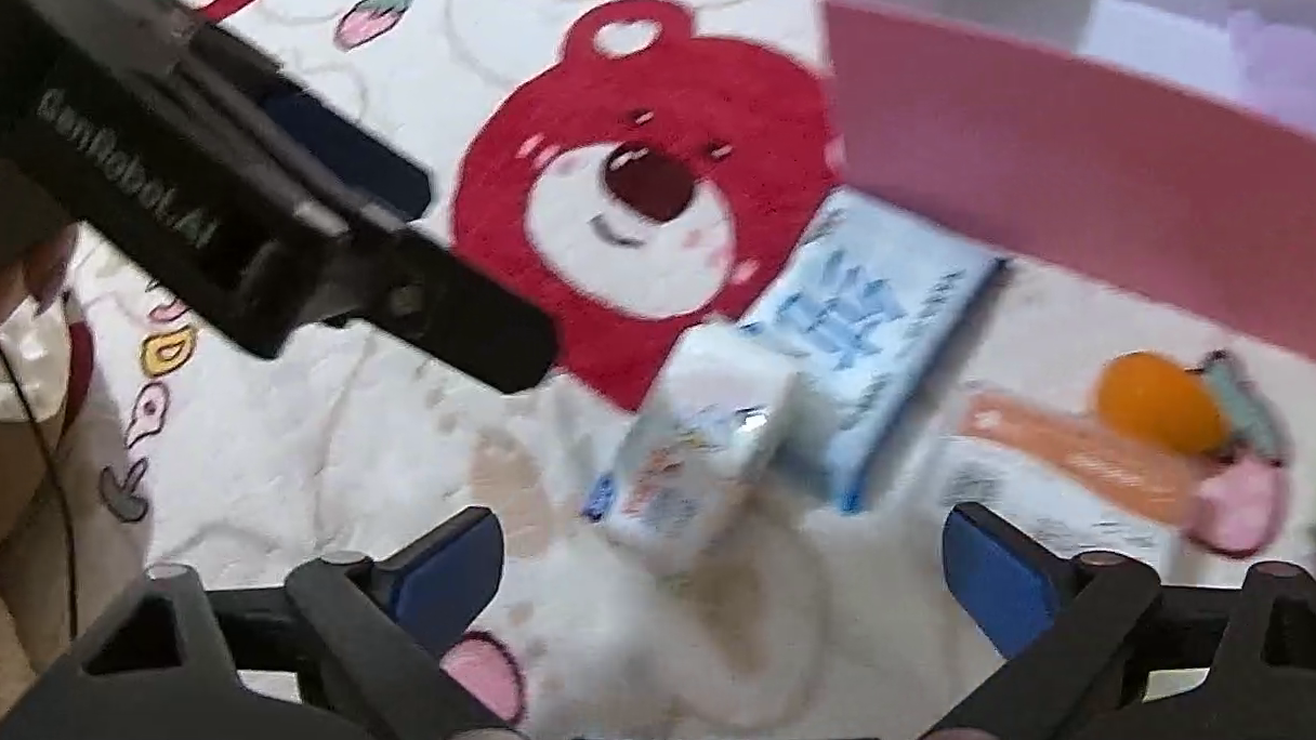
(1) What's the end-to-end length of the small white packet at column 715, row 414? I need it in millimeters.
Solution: 79
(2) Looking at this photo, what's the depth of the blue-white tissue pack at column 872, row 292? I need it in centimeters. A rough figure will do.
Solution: 30
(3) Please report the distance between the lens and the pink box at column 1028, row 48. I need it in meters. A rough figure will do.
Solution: 0.23
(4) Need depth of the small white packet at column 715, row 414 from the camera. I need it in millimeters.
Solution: 261
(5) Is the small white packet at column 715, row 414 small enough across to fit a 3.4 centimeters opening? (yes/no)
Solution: no
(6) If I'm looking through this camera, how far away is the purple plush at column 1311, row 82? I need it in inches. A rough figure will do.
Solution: 12
